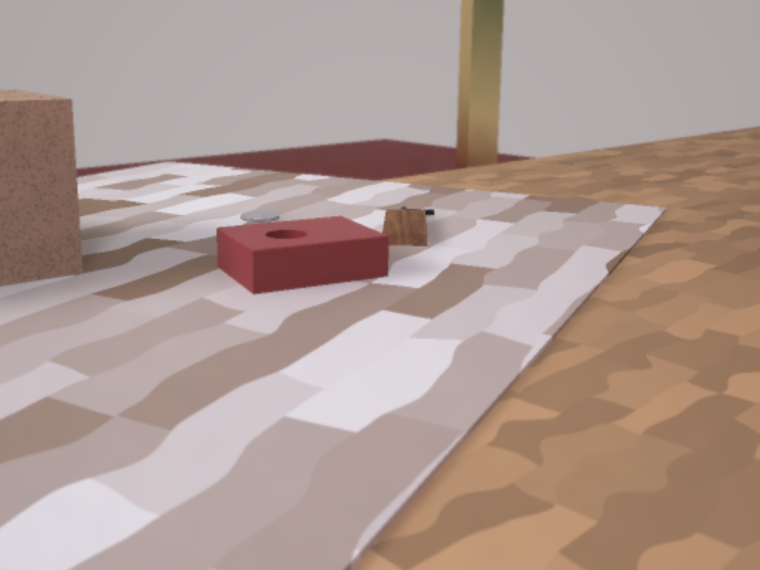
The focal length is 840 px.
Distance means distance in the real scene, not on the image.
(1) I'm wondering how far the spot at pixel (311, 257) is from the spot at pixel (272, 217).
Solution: 0.14 m
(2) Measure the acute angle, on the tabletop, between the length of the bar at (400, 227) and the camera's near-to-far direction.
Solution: 2 degrees
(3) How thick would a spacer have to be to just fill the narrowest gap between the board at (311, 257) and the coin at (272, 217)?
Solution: 0.08 m
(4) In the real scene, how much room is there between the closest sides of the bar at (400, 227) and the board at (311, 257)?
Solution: 0.03 m
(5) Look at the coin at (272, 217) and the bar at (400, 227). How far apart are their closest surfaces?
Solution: 0.06 m
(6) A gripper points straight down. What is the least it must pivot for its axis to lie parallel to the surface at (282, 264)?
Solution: 0 degrees
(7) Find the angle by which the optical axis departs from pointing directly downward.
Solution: 74 degrees
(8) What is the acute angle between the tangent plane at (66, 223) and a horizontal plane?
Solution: 90 degrees
